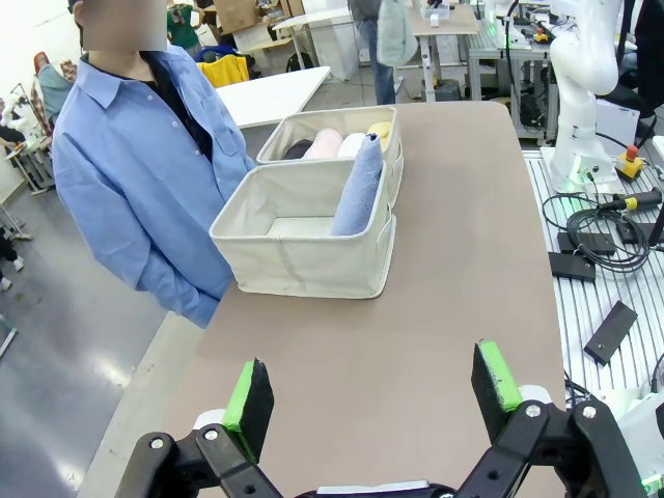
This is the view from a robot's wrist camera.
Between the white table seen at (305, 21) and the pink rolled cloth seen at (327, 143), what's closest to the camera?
The pink rolled cloth is nearer.
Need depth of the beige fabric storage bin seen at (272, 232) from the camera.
It's roughly 79.9 centimetres from the lens.
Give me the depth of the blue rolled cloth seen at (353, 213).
Approximately 62.8 centimetres.
